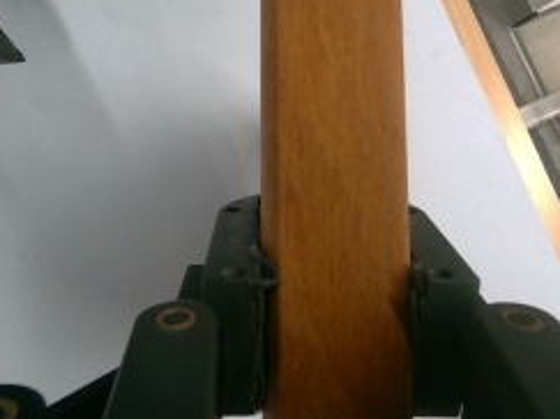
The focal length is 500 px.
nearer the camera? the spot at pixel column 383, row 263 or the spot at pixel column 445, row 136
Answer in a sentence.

Out of the spot at pixel column 383, row 263 and the spot at pixel column 445, row 136, closest to the camera is the spot at pixel column 383, row 263.

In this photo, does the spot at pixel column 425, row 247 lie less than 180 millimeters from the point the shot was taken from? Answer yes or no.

Yes

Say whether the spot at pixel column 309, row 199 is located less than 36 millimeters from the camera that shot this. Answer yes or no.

No

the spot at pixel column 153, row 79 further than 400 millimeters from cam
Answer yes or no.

No

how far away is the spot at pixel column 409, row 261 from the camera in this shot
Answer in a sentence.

The distance from the camera to the spot at pixel column 409, row 261 comes out to 85 millimeters.

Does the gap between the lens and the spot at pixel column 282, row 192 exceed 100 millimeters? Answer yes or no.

No

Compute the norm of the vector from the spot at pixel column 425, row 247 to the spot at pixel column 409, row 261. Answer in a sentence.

The spot at pixel column 425, row 247 and the spot at pixel column 409, row 261 sit about 6 millimeters from each other.

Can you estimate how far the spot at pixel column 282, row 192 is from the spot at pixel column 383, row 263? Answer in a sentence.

The actual distance between the spot at pixel column 383, row 263 and the spot at pixel column 282, row 192 is close to 21 millimeters.

